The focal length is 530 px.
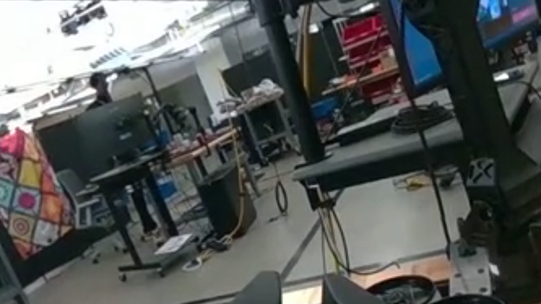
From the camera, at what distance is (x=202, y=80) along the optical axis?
5572 millimetres

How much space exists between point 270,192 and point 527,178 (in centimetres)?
469.4

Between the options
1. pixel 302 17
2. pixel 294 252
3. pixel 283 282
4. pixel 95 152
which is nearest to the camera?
pixel 302 17

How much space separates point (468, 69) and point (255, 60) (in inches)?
204.86

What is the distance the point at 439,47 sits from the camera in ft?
1.944

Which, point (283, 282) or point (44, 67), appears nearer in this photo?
point (283, 282)

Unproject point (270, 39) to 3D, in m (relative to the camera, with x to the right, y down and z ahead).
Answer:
(-0.001, -0.241, 1.178)

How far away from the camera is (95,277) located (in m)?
4.839

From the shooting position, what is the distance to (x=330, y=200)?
1.235 metres

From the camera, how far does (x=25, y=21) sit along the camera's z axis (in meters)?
5.177

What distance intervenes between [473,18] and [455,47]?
39 millimetres

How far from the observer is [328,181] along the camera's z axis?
3.738 feet

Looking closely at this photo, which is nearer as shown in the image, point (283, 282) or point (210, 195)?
point (283, 282)

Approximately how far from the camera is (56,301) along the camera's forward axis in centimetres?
453.0

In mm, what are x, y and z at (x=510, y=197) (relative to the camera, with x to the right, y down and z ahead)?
(265, 51, 587)

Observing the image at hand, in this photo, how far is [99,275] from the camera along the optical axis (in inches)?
191.03

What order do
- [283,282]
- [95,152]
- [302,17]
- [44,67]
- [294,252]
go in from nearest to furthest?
[302,17]
[283,282]
[294,252]
[95,152]
[44,67]

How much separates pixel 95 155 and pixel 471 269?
13.144 ft

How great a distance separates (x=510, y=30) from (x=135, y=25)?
189.01 inches

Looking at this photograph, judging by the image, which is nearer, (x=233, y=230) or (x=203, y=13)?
(x=233, y=230)

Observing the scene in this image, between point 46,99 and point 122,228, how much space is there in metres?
1.771

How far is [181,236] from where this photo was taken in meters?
4.549

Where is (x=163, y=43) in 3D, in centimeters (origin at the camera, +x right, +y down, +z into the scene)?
(-112.8, -112.7, 560.2)
